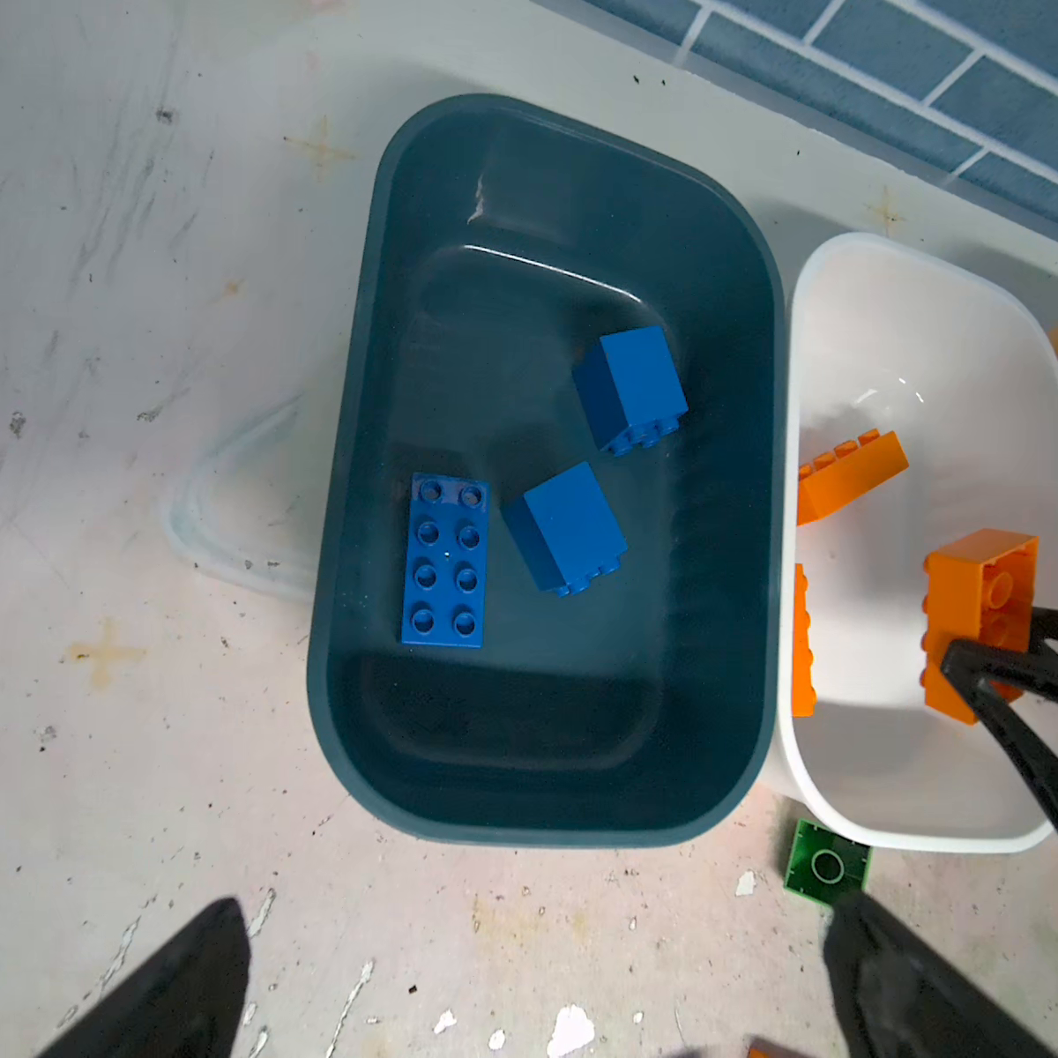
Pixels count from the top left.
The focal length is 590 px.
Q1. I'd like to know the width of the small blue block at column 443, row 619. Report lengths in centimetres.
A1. 3.1 cm

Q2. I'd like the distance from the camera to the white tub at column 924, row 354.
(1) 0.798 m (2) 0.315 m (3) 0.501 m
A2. 2

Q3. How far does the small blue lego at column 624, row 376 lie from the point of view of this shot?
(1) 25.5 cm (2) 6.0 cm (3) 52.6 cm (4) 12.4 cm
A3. 1

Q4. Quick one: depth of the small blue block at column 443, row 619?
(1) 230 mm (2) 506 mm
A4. 1

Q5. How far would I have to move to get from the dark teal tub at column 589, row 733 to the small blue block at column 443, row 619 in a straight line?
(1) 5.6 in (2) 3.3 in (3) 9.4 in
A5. 2

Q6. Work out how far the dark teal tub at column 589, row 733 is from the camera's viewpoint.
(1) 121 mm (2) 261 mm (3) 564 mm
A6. 2

